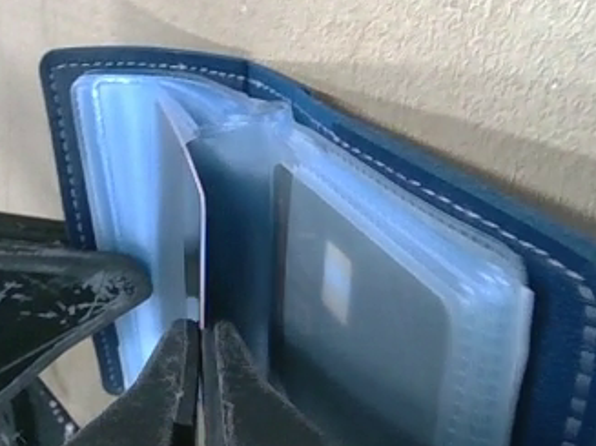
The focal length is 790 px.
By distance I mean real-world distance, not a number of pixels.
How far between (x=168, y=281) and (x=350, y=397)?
0.069 m

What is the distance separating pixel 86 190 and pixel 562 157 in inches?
4.56

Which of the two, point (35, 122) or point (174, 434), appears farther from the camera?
point (35, 122)

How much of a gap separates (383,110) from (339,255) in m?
0.027

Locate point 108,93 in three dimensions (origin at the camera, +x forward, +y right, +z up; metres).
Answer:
(0.172, -0.042, 0.028)

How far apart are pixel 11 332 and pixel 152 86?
0.073 m

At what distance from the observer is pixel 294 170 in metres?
0.135

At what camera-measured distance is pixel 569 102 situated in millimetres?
110

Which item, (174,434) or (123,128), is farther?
(123,128)

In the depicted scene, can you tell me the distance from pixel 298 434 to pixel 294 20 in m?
0.084

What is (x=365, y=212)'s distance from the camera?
0.390ft

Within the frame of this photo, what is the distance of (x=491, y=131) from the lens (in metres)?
0.121

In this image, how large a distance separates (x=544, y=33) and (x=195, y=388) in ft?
0.221

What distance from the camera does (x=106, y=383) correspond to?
22.4cm

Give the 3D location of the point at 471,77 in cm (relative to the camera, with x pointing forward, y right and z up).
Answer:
(12.1, 2.5, 2.1)

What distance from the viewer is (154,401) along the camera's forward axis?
98 mm

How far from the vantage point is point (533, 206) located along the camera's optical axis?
0.119 meters

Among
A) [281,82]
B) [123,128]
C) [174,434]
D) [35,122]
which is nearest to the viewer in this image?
[174,434]

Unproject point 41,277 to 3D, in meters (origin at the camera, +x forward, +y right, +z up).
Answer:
(0.184, -0.062, -0.013)

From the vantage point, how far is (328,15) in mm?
141

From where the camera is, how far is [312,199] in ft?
0.427

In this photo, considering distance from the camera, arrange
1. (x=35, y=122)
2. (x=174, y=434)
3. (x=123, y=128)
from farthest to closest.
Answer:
(x=35, y=122) → (x=123, y=128) → (x=174, y=434)
